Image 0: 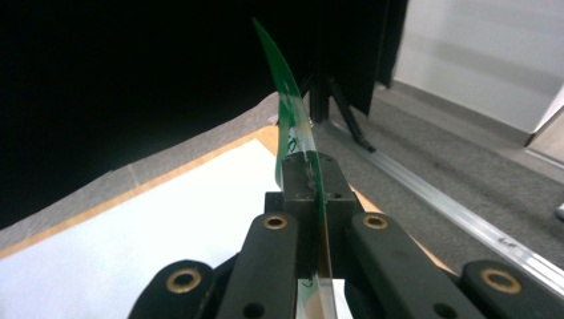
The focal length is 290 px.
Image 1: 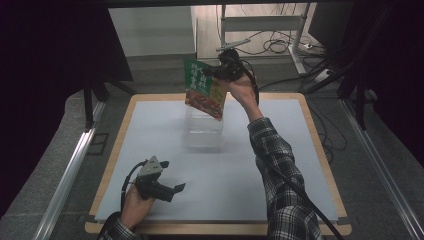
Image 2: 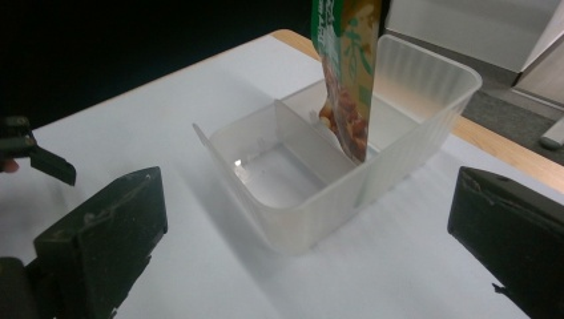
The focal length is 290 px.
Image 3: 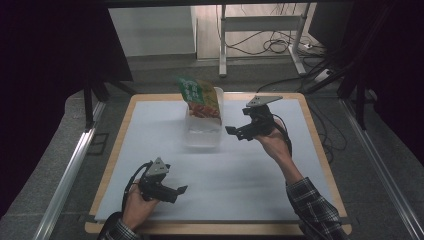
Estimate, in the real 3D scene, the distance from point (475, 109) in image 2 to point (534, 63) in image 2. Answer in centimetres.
That's roughly 44.4 cm.
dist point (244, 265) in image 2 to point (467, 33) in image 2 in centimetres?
About 165.6 cm, straight-line.
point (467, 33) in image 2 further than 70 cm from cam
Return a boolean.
True
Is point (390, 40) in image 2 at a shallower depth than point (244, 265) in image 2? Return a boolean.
False
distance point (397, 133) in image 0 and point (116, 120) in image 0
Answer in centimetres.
roughly 128.6 cm
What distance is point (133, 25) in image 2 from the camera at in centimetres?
It's 106.2 cm away.
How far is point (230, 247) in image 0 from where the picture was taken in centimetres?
36.9 cm.
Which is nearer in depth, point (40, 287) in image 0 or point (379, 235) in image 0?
Point (379, 235) in image 0 is in front.
